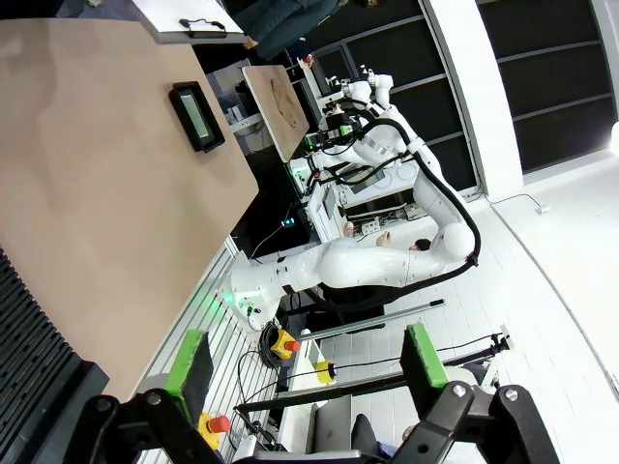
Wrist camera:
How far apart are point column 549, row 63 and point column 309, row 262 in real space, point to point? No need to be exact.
Just about 198 inches.
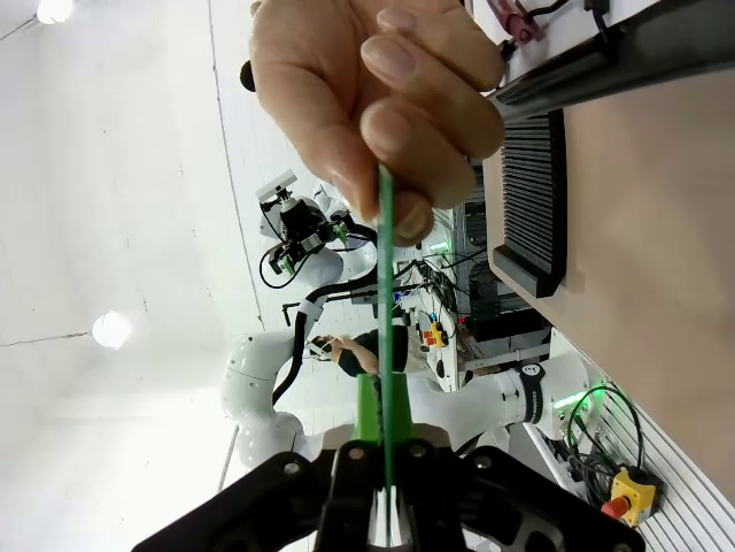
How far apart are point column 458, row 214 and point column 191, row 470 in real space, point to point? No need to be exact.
Just about 124 inches.
